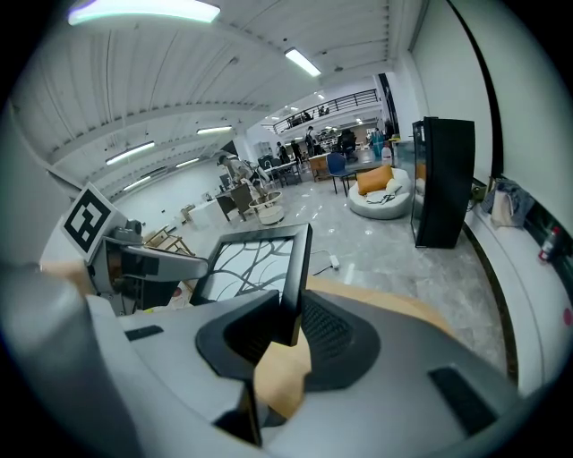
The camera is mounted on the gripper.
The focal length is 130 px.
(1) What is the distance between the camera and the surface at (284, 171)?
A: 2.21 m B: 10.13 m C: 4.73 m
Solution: C
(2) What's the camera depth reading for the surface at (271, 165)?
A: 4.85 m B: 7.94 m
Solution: A
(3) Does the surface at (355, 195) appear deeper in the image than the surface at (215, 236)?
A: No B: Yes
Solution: A
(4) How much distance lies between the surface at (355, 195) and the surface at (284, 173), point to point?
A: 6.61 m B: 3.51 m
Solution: B
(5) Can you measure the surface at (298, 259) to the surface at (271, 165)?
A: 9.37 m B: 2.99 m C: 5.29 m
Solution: C
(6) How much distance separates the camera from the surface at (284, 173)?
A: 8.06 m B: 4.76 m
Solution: B
